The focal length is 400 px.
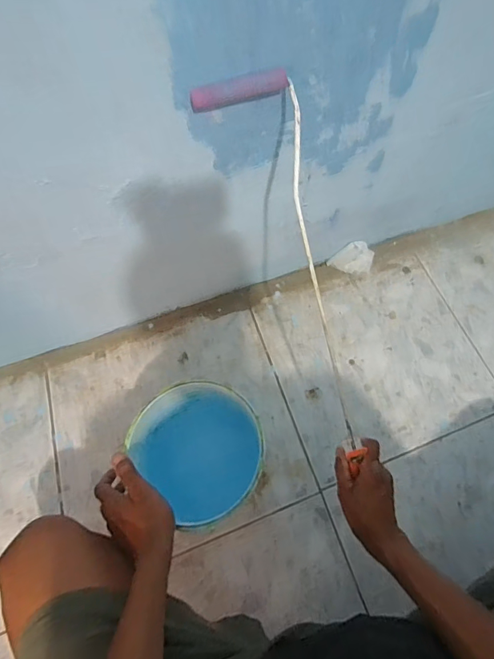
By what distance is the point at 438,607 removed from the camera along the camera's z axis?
1.362 feet

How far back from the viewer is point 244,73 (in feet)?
1.270

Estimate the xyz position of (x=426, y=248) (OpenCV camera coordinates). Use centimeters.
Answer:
(41.4, -18.8, 86.7)

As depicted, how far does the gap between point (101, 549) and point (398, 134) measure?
2.238 feet

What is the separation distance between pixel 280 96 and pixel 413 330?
548 mm

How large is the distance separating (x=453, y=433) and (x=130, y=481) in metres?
0.556

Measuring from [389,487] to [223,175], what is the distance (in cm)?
45.7

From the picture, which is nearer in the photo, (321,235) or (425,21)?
(425,21)

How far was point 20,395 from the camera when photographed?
763 mm

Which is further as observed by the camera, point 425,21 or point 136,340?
point 136,340

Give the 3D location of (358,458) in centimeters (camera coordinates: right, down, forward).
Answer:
(14.3, 16.1, 52.0)

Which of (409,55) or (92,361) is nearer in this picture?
(409,55)

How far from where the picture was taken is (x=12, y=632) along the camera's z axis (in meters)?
0.483

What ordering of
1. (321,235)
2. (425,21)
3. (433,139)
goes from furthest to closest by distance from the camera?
(321,235)
(433,139)
(425,21)

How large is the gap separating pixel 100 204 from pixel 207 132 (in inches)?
6.42

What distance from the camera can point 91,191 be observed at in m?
0.476

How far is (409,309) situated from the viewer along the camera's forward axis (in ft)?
2.671

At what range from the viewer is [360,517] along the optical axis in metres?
0.501

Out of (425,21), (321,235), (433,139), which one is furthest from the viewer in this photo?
(321,235)

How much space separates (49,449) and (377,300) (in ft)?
2.200

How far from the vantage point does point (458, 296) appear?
32.40 inches

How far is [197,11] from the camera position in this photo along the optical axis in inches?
12.83

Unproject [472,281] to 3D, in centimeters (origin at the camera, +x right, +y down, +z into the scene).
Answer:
(49.8, -10.8, 83.5)
